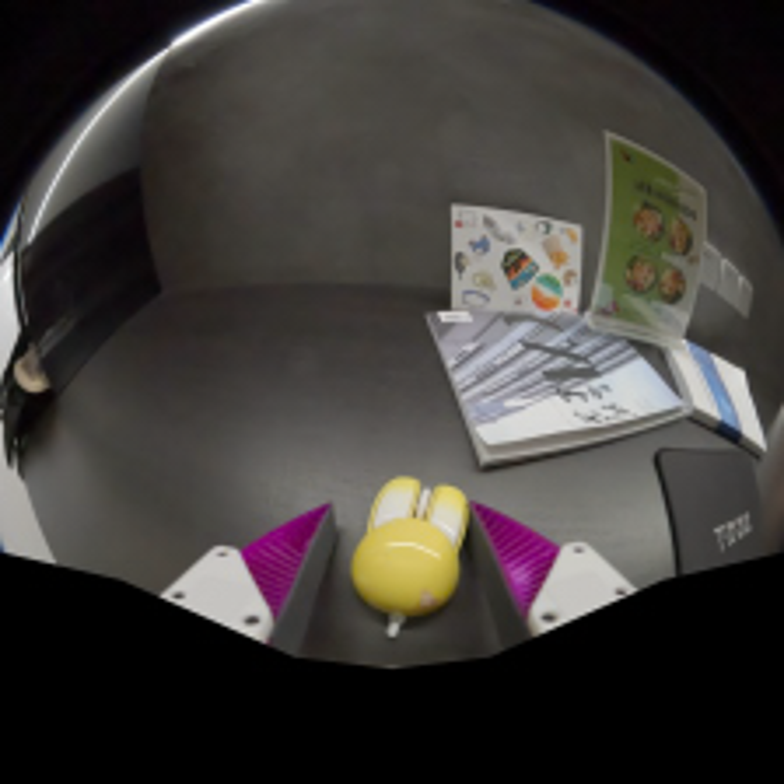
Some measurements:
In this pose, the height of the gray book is 2.7 cm.
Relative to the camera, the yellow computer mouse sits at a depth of 12.3 cm.
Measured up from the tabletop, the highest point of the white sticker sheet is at 14.0 cm.
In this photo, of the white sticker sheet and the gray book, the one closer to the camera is the gray book.
